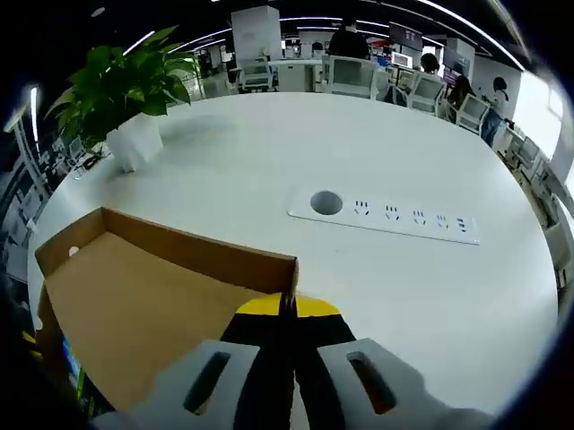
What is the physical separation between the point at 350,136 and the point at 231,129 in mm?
273

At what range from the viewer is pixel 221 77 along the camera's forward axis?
3.839m

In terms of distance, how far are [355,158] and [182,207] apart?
0.942 feet

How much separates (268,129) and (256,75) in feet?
8.754

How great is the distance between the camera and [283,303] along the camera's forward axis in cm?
9.7

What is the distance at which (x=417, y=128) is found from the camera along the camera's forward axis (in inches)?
15.70

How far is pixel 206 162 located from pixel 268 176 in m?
0.136

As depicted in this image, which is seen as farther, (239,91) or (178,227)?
(239,91)

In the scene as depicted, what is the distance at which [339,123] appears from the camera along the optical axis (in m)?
0.399

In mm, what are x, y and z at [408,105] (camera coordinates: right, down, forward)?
(1319, -1169, 1510)

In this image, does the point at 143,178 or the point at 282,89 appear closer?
the point at 143,178

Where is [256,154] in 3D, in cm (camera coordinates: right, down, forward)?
(-5.7, -10.1, 32.1)

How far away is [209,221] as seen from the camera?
0.739ft

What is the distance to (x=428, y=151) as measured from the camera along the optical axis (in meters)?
0.316

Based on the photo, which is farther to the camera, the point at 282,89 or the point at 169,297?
the point at 282,89

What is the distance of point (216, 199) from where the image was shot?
9.92 inches

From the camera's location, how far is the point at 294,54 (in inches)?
136.16
